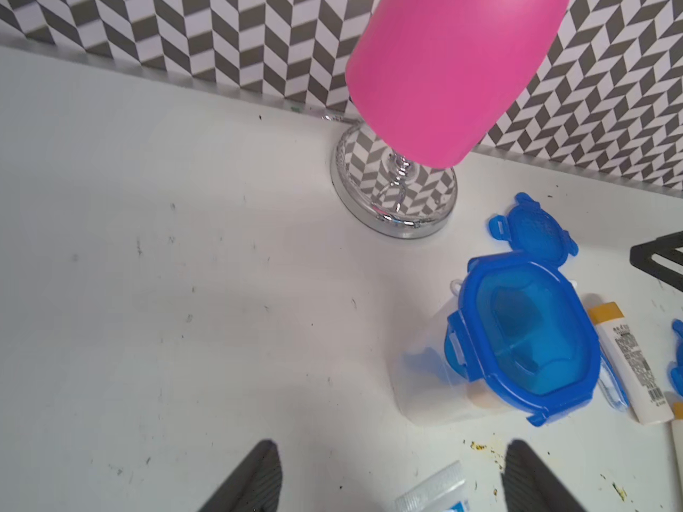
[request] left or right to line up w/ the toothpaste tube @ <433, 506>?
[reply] right
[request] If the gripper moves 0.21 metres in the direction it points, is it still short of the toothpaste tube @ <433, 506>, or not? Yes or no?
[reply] no
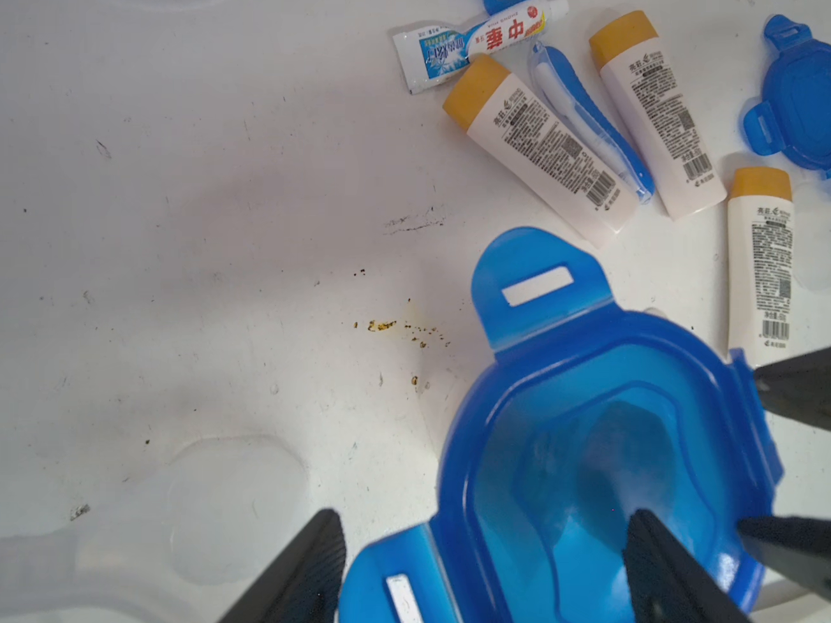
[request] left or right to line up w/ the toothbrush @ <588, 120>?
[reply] right
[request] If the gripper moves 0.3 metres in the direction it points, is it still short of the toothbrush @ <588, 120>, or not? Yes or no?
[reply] no
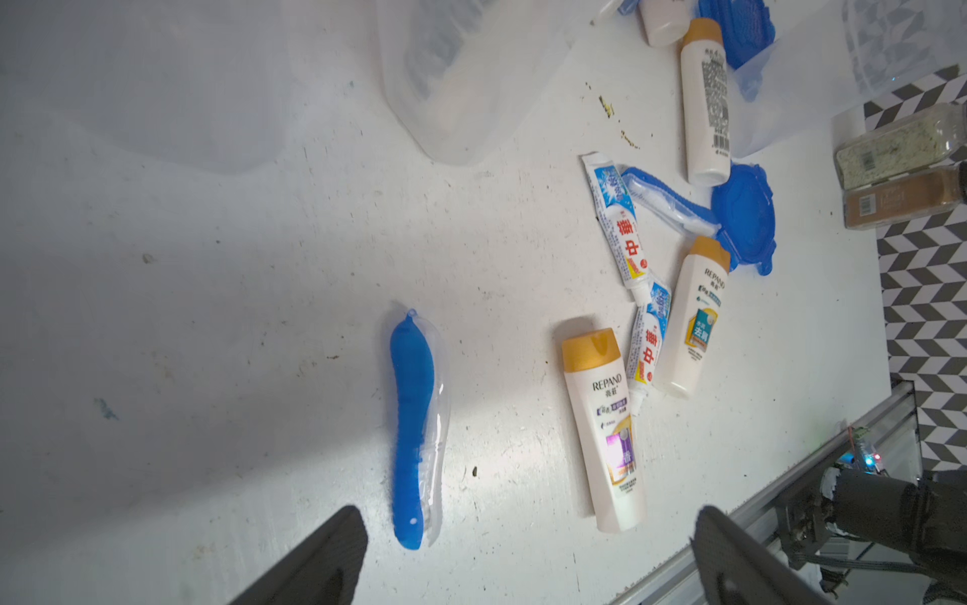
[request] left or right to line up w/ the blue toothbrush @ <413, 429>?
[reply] left
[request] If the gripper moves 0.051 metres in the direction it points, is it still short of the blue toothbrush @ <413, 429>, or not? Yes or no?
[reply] yes
